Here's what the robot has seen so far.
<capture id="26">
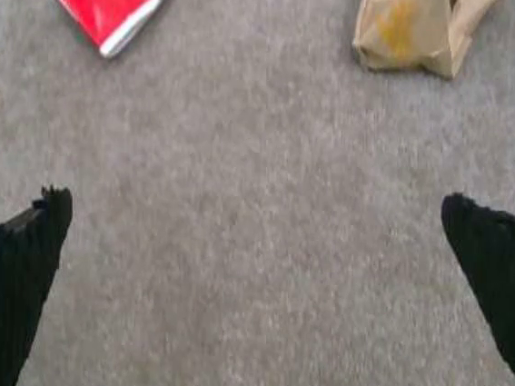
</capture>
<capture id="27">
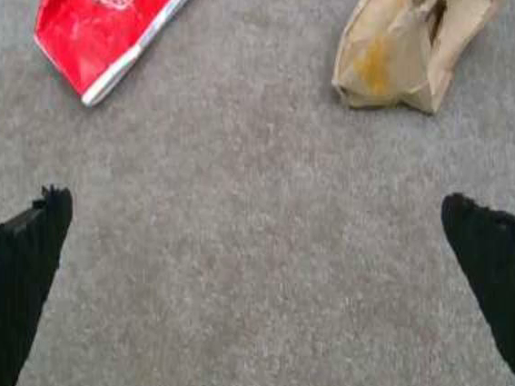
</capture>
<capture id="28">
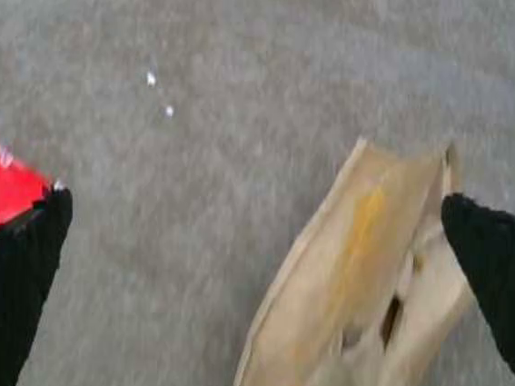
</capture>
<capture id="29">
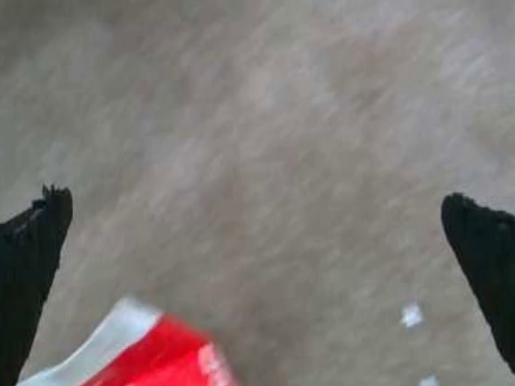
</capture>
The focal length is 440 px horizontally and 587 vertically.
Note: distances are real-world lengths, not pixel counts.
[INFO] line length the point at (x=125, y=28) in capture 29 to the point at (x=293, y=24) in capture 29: 14.8 cm
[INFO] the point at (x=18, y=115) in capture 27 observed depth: 36.1 cm
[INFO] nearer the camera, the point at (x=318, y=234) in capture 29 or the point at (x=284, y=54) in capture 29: The point at (x=318, y=234) in capture 29
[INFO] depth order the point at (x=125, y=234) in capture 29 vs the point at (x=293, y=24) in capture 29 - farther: The point at (x=293, y=24) in capture 29
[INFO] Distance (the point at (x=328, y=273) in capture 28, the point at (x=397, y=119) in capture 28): 16.7 cm
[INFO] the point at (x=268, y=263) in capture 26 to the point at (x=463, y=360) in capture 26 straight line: 13.3 cm
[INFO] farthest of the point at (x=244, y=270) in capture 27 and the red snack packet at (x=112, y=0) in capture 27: The red snack packet at (x=112, y=0) in capture 27
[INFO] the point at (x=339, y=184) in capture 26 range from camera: 33.8 cm
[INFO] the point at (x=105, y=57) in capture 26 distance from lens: 36.4 cm
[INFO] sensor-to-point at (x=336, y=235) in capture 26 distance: 32.0 cm
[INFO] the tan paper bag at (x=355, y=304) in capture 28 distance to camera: 23.6 cm
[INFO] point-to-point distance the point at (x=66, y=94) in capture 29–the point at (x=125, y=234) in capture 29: 11.4 cm
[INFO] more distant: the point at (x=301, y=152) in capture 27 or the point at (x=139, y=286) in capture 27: The point at (x=301, y=152) in capture 27
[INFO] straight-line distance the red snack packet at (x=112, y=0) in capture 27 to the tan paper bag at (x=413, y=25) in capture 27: 25.2 cm
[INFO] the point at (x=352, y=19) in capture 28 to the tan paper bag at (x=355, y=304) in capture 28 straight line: 27.1 cm
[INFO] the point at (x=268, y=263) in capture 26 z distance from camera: 30.3 cm
